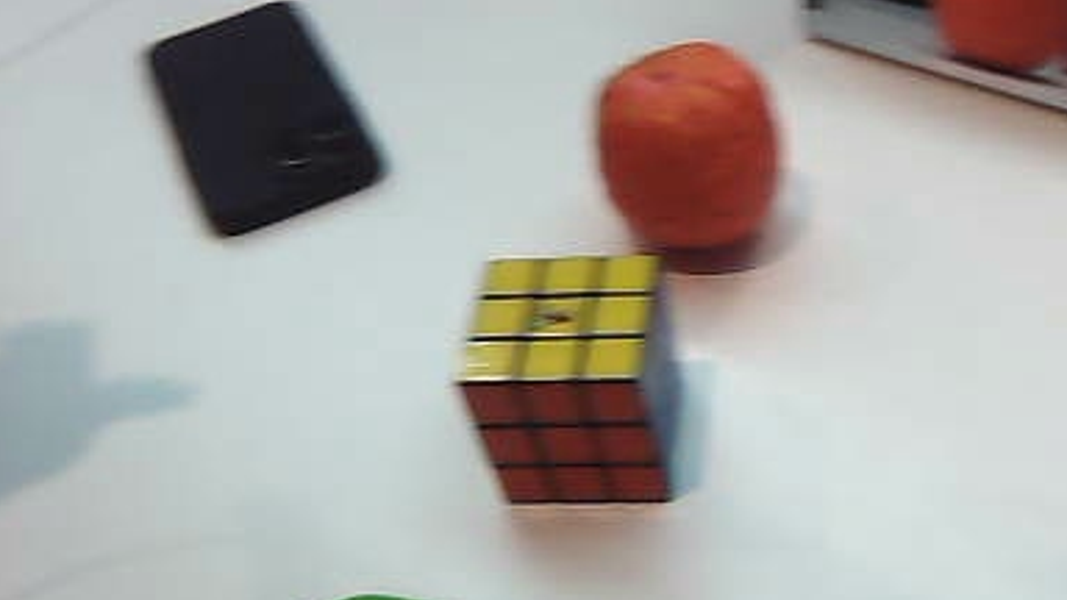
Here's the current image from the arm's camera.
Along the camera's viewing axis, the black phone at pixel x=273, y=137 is 55.6 cm out.
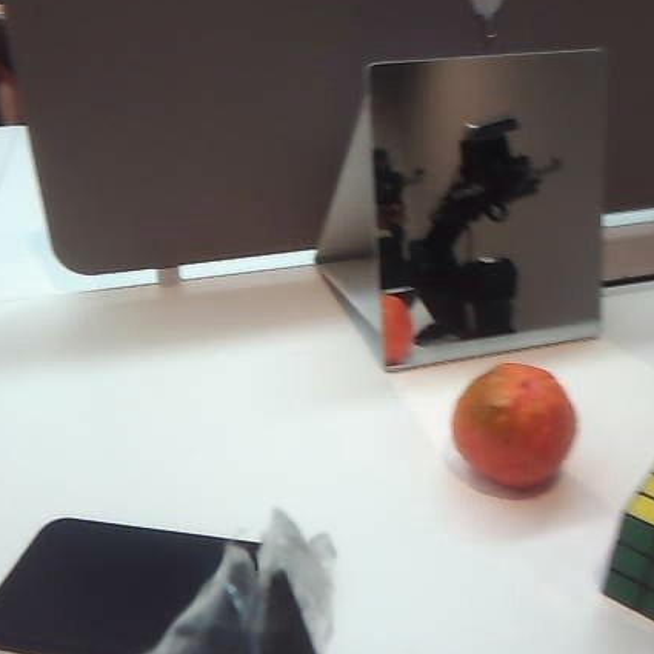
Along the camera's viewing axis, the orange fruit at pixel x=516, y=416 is 40.5 cm out.
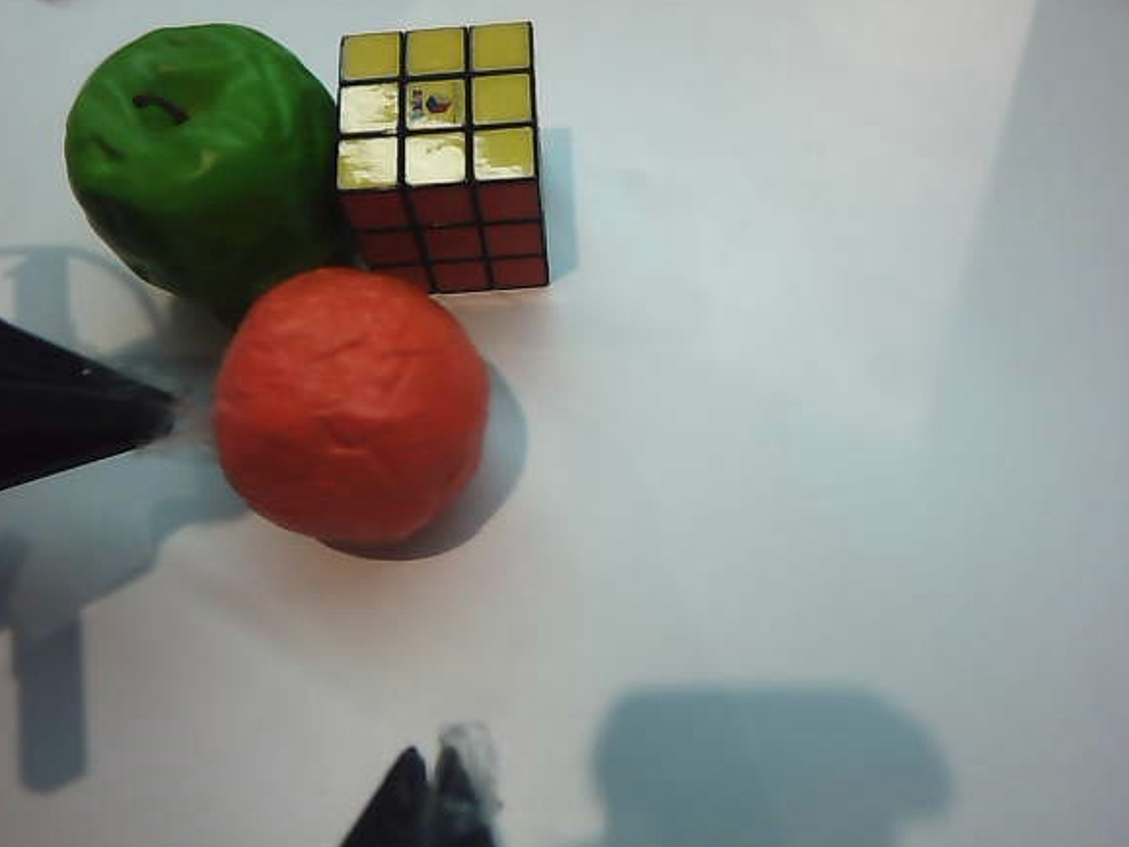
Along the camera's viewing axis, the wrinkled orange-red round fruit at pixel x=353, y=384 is 20.8 cm out.
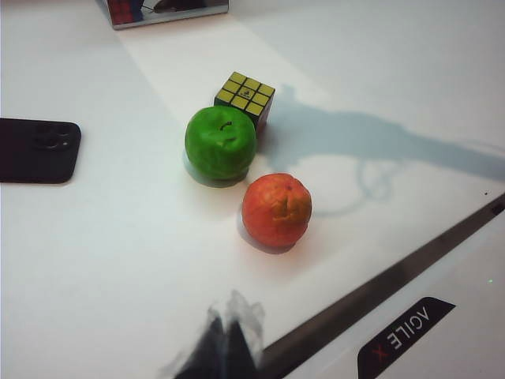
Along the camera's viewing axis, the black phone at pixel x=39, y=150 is 38.5 cm out.
